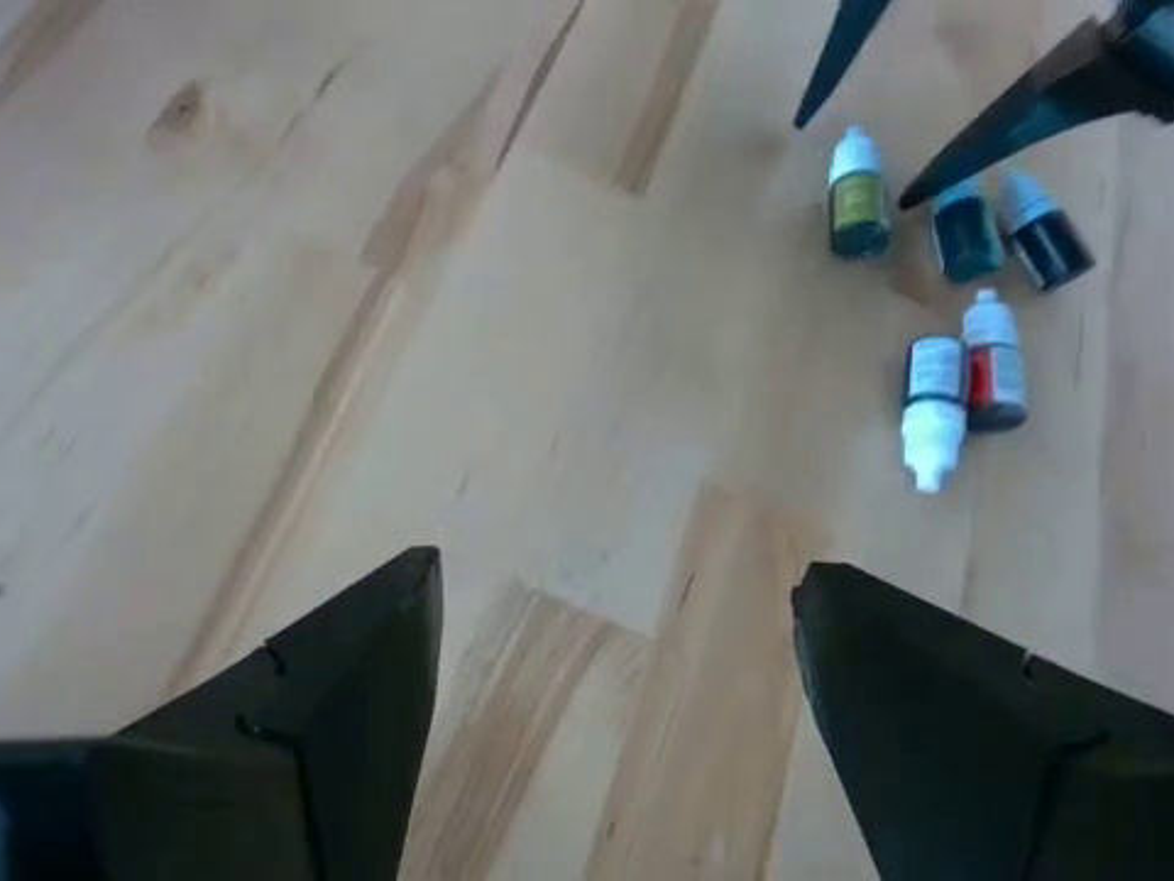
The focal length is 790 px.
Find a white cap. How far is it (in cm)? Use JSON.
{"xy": [935, 417], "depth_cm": 23.1}
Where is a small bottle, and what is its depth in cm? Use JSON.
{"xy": [859, 216], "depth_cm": 24.8}
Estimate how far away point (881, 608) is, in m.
0.088
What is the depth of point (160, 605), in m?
0.173
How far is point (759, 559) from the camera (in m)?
0.216
